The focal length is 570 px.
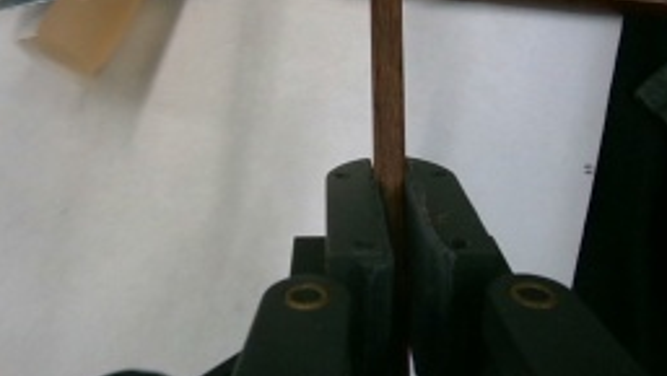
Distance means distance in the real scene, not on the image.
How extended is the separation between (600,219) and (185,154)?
151 millimetres

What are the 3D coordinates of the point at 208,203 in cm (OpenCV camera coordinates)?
(-3.5, 0.4, 15.9)

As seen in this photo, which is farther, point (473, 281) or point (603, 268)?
point (603, 268)

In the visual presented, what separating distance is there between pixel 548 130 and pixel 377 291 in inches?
4.20

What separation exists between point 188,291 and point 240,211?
0.026 metres

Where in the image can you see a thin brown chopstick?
(388, 50)

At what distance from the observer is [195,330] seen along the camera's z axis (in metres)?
0.155

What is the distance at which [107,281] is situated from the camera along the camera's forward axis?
6.16 inches

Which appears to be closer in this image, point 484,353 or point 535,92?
point 484,353

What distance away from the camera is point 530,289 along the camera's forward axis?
7.3cm

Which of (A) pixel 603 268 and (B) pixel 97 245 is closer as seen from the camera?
(B) pixel 97 245

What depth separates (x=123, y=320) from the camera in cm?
15.5

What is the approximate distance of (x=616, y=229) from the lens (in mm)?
210

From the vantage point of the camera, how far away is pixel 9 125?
162 millimetres

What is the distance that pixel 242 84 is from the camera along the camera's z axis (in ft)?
0.536

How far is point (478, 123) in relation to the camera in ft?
0.532

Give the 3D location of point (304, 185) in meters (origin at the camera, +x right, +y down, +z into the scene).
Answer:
(-0.008, -0.001, 0.160)

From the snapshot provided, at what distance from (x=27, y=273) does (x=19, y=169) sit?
2.9 centimetres
